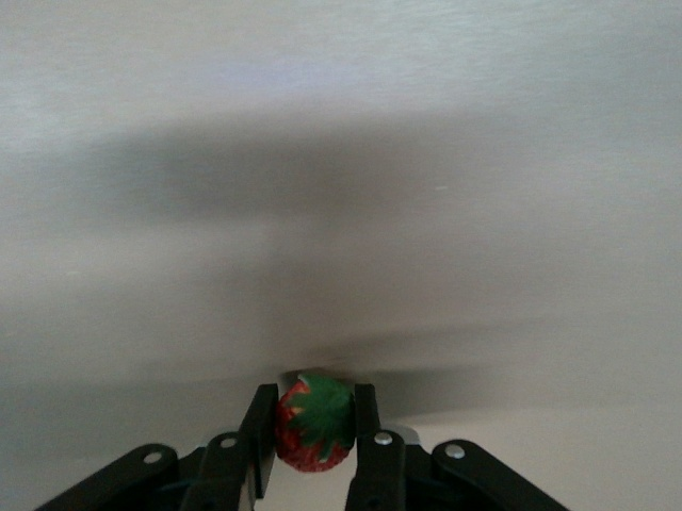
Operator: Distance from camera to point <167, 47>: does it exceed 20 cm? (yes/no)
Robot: no
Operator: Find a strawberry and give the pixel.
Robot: <313, 424>
